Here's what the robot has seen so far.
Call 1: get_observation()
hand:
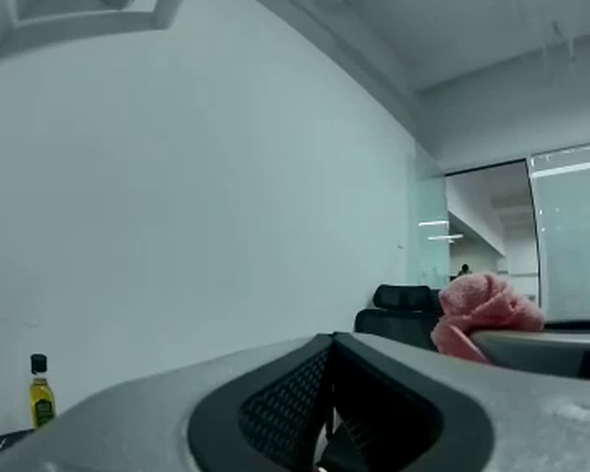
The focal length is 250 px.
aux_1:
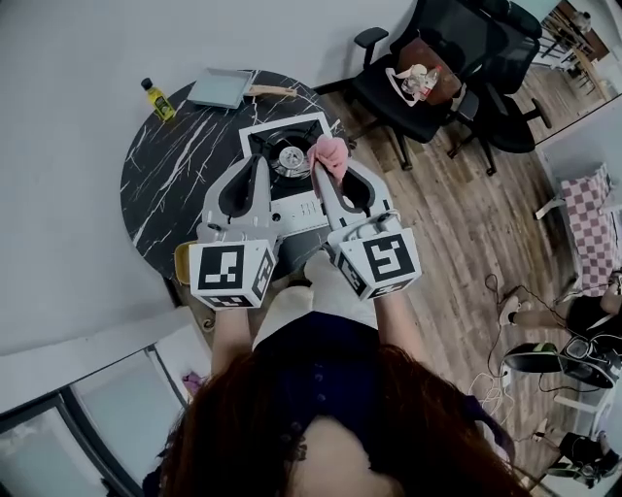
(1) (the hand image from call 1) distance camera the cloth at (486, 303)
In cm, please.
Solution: 11.3 centimeters
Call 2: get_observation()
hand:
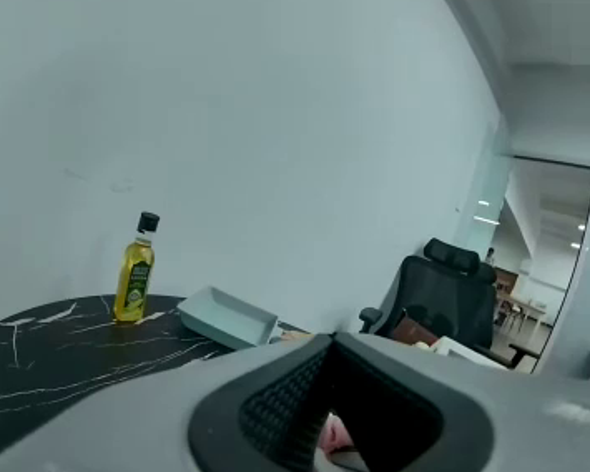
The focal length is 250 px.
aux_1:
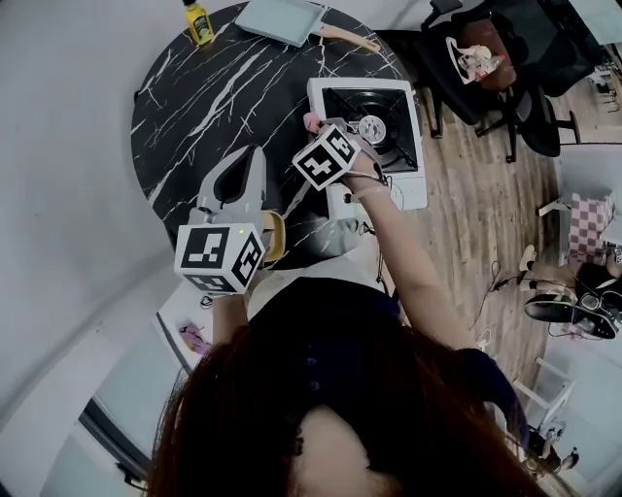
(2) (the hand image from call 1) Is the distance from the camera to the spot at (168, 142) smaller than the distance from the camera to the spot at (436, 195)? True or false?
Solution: true
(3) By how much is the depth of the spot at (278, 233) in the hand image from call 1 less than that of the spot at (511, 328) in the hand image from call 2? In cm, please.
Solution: 262.0 centimeters
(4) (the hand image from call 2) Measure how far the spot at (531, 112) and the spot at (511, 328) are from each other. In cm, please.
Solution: 409.4 centimeters
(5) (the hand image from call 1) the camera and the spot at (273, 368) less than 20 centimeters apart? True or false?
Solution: true
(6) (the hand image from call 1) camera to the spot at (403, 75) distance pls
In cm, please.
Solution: 239.1 centimeters
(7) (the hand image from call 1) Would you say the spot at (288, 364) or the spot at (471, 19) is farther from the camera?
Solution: the spot at (471, 19)
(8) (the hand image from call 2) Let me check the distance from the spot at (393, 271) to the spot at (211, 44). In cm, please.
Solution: 138.1 centimeters
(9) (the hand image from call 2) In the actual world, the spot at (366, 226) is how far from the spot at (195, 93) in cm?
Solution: 89.2 centimeters
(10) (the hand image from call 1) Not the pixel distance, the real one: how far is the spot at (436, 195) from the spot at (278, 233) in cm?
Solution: 191.9 centimeters
